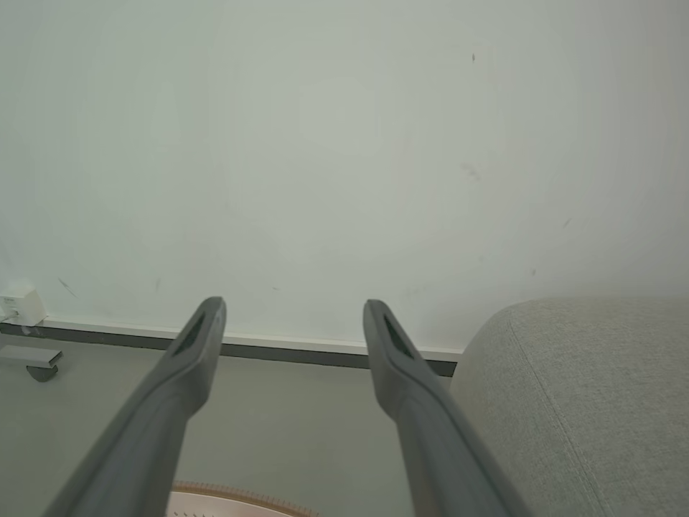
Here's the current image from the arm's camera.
### What's the distance between the point at (10, 480) and the point at (139, 39) (m)?
The distance is about 0.795 m.

### Seen from the camera, which is farther off, the point at (612, 154) or the point at (204, 225)?
My answer is the point at (204, 225).

### Check whether the distance from the camera to the point at (139, 39) is below 1.2 m. Yes or no?
Yes

### What distance is the point at (575, 370) from the camera at (m)?
0.325 m from the camera.

### How far into the scene is the point at (448, 197), counting from the camera (m)?
It's roughly 0.619 m from the lens.

### In this picture, how far from the camera is the point at (39, 20) (m)?
Depth: 0.543 m.

